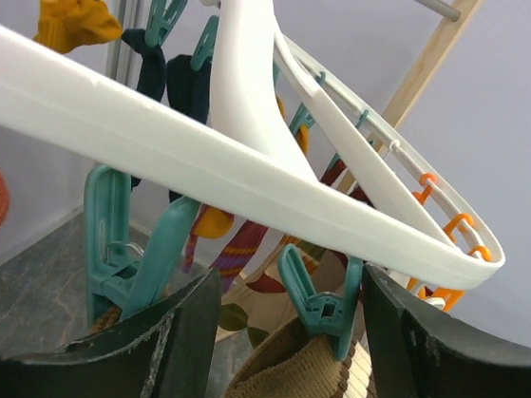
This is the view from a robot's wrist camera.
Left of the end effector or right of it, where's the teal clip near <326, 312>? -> right
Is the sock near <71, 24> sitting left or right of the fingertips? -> left
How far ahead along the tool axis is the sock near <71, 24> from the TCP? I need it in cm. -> 25.7 centimeters
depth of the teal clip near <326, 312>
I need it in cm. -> 14.2 centimeters
